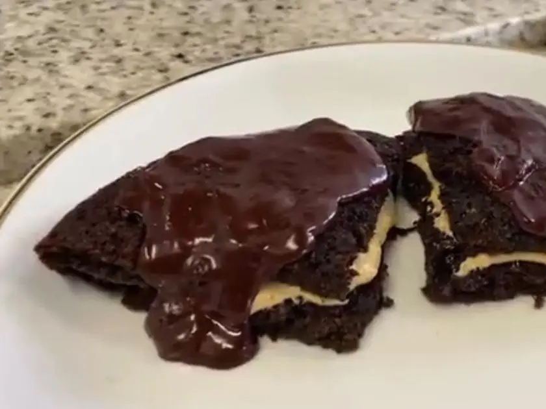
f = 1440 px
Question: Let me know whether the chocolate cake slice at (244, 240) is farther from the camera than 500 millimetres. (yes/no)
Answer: no

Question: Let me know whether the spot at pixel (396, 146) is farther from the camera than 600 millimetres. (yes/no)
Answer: no

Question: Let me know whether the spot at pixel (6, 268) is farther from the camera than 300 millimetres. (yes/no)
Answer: yes

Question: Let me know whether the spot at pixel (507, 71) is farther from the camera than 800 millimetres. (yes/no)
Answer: no

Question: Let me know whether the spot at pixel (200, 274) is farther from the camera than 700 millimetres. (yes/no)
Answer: no

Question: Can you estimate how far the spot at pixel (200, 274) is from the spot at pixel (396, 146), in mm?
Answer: approx. 87 millimetres

